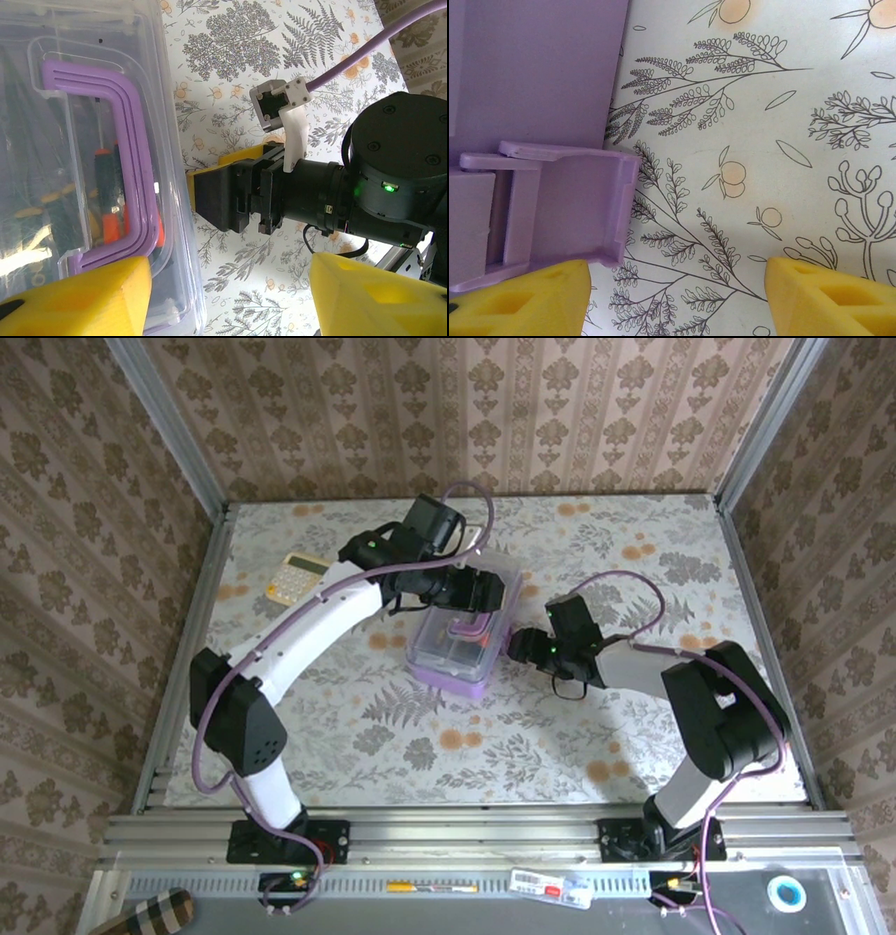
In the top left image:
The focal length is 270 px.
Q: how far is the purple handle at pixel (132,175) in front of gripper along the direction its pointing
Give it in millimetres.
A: Still 80 mm.
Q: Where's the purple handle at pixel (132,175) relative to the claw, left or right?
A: I'd say left.
